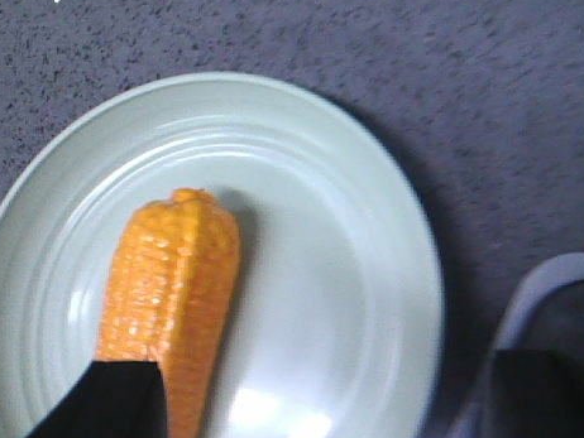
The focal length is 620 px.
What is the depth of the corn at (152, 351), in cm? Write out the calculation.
True size ≈ 4.2 cm
Edges: (98, 338), (213, 367)
Size in pixels = √((213 − 98)² + (367 − 338)²) = 119 px
Distance from the camera = focal length × true size / size in pixels = 620 × 4.2 / 119 = 21.9 cm
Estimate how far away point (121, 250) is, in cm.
22.3
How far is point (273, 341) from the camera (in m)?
0.241
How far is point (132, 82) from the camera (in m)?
0.280
